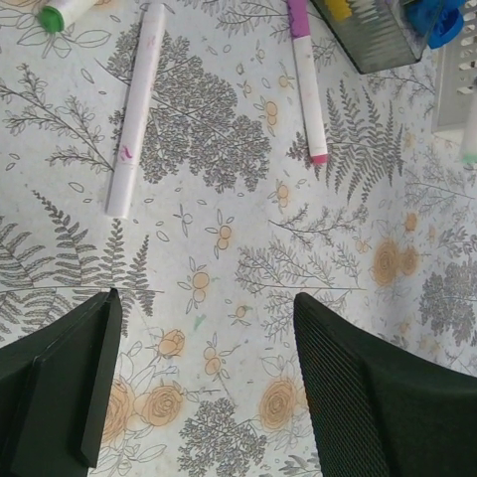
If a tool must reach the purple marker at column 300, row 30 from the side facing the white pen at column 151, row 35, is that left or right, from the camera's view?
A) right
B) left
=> B
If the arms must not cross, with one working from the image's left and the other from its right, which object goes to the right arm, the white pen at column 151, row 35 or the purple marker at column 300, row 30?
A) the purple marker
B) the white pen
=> A
